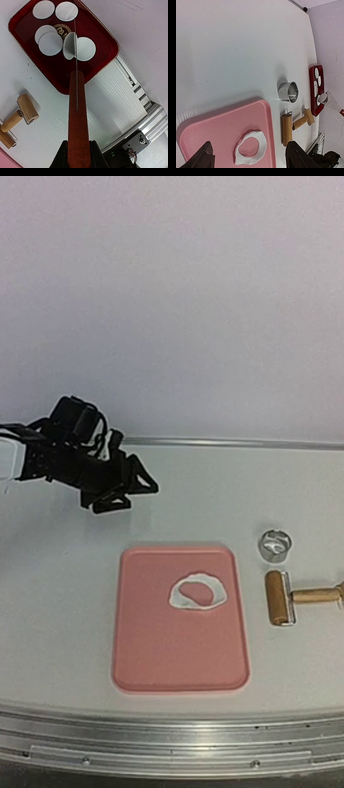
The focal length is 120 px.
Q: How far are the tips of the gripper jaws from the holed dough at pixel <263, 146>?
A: My estimate: 23.0 centimeters.
